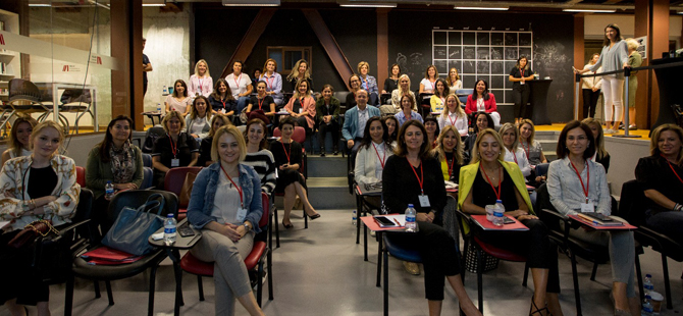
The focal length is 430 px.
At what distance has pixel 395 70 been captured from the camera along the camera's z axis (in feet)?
30.1

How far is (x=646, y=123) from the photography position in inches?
346

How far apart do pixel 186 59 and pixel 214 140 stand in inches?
338

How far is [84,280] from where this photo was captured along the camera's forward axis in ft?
11.0

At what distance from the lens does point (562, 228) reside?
306 cm

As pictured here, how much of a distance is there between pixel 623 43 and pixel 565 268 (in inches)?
176

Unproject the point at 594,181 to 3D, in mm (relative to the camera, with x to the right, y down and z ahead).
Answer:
(1879, 178, 3170)

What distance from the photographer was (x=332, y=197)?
592cm

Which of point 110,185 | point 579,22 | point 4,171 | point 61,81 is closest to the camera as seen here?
point 4,171

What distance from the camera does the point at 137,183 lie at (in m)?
3.87

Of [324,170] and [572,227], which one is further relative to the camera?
[324,170]

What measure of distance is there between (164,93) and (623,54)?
9.14 metres

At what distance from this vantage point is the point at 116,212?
287 cm

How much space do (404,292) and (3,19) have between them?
17.5 ft

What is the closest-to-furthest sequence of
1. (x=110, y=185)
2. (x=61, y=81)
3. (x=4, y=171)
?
(x=4, y=171) < (x=110, y=185) < (x=61, y=81)

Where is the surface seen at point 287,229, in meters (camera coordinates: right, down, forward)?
(-0.61, 0.82, 4.85)

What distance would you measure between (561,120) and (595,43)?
2.87m

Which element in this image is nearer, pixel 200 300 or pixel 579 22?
pixel 200 300

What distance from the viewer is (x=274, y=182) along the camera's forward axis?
12.7 ft

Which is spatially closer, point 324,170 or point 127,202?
point 127,202

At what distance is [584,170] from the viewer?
320cm

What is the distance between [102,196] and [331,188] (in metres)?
3.01

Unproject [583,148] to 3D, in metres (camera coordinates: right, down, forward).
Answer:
(1.80, -0.07, 3.18)
